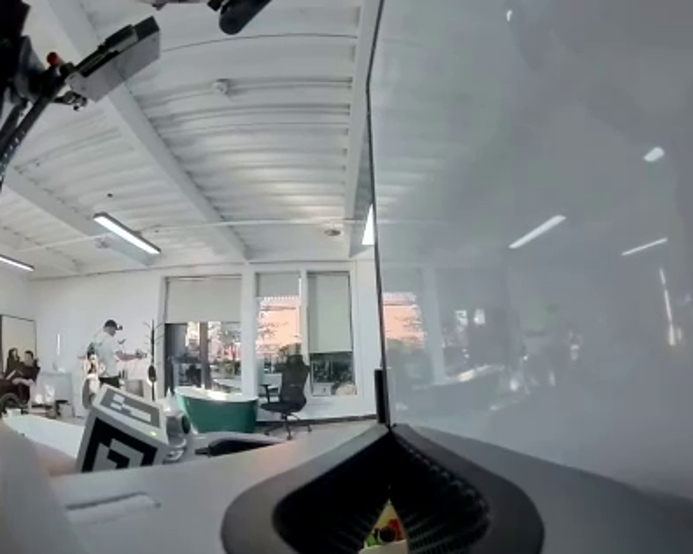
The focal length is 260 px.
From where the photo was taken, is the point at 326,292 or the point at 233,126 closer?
the point at 233,126

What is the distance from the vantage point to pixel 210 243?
3.504 m

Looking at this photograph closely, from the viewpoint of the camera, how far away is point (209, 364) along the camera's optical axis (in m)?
3.501

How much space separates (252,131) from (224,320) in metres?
2.567

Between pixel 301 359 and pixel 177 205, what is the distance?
7.901 ft

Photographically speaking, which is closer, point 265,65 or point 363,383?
point 265,65

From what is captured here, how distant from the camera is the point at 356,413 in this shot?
3.367m

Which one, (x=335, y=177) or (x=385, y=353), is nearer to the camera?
(x=385, y=353)

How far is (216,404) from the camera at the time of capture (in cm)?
308.4

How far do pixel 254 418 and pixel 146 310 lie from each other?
223.4 cm

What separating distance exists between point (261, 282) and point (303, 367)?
1.306 m

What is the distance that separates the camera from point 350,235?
11.050 ft

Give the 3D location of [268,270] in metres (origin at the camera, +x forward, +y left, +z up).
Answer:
(3.719, 1.092, 0.103)

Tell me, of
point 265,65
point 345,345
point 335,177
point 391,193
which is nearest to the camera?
point 391,193

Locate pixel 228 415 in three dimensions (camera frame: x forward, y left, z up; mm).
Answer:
(3062, 1555, -1720)

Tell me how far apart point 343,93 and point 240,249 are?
259.7cm

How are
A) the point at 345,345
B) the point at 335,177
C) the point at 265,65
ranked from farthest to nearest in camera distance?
the point at 345,345
the point at 335,177
the point at 265,65

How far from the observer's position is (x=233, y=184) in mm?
2589

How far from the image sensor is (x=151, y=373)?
332.7cm

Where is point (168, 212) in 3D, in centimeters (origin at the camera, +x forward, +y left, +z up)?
(289.0, 209.7, 77.0)

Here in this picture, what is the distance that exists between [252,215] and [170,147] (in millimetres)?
1281

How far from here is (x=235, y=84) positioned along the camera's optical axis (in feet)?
5.067

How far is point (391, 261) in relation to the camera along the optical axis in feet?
1.065
